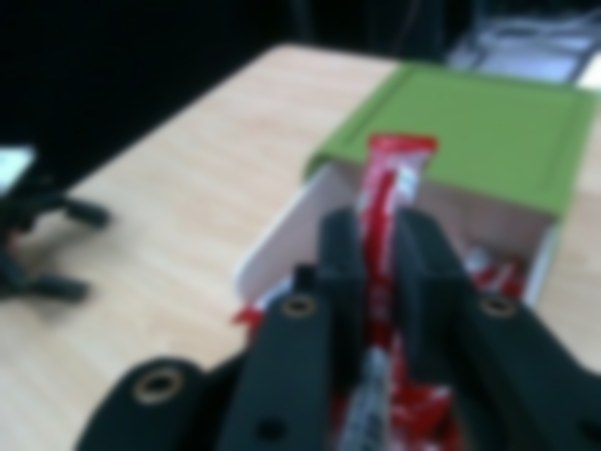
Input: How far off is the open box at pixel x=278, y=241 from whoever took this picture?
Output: From where the picture was taken, the open box at pixel x=278, y=241 is about 9.3 in away.
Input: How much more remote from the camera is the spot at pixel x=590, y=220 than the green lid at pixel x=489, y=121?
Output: Seen from the camera, the spot at pixel x=590, y=220 lies further off than the green lid at pixel x=489, y=121 by about 3.2 in.
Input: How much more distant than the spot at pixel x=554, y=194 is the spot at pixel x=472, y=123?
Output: The additional distance from the camera to the spot at pixel x=472, y=123, beyond the spot at pixel x=554, y=194, is 2.2 in.
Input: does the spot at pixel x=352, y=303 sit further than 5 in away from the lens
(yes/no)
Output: No.
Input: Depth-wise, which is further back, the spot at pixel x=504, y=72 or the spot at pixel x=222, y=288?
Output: Of the spot at pixel x=504, y=72 and the spot at pixel x=222, y=288, the one farther from the camera is the spot at pixel x=504, y=72.
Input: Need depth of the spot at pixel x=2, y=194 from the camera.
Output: The z-distance from the camera to the spot at pixel x=2, y=194 is 14.0 in.
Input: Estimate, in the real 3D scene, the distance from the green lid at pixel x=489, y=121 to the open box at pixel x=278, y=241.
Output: The distance separating the green lid at pixel x=489, y=121 and the open box at pixel x=278, y=241 is roughly 5.8 in.
